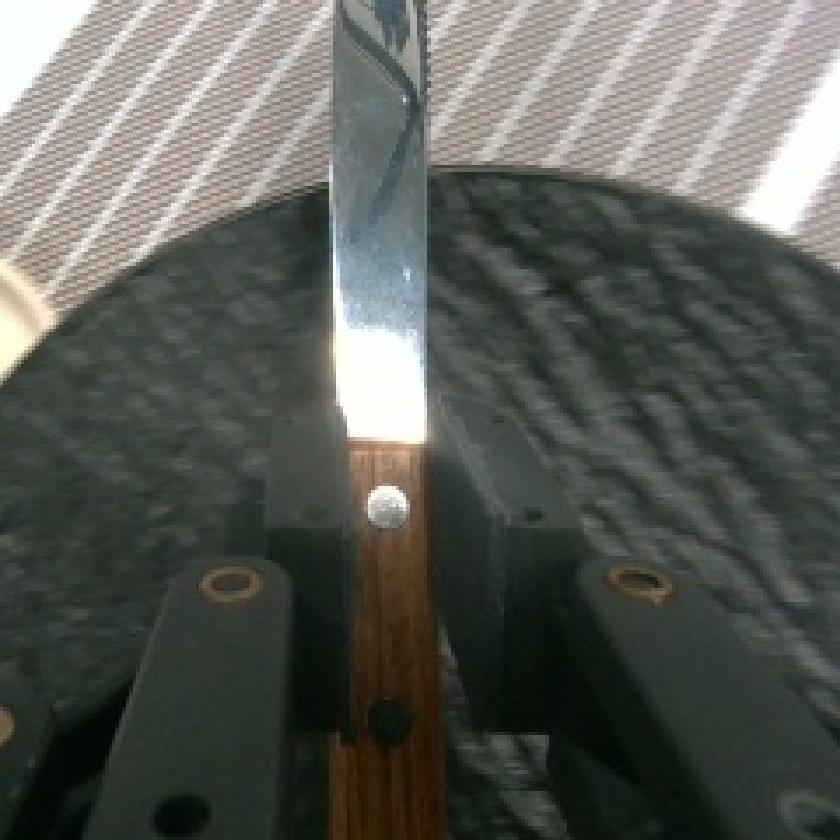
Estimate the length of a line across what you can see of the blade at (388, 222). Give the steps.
Actual size ≈ 1.3 cm
Endpoints: (330, 222), (425, 222)
Size in pixels = 425 − 330 = 95 px
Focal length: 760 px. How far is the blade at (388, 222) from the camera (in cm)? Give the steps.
Distance = focal length × actual size ÷ size in pixels = 760 × 1.3 ÷ 95 = 10.4 cm
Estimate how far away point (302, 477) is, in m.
0.08
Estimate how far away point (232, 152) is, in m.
0.17
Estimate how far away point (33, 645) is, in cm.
13.5
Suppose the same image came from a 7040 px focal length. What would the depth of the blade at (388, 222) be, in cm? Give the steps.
Distance = focal length × actual size ÷ size in pixels = 7040 × 1.3 ÷ 95 = 96.3 cm
